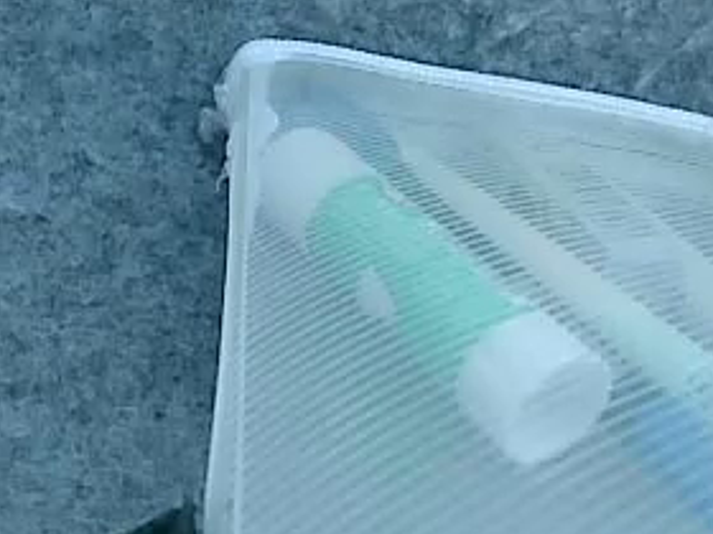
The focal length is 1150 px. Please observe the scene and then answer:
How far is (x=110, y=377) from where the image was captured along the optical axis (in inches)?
9.68

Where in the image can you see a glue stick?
[426, 288]

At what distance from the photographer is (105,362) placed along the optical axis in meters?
0.246

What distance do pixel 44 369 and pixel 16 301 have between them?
1.6 cm

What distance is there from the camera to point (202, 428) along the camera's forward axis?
0.818ft

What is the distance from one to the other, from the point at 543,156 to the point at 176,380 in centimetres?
9.0

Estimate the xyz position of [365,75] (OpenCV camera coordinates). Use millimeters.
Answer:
(2, -40, 245)

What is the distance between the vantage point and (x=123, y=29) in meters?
0.243

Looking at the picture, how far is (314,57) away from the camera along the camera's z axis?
24.3cm

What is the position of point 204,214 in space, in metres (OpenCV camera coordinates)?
(-0.033, -0.011, 0.248)

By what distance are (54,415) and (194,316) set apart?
0.123 ft

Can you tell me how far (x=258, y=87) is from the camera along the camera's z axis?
0.239 m

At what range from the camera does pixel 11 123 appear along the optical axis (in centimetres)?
24.0

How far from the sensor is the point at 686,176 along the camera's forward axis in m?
0.254

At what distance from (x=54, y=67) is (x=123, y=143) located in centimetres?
2.1
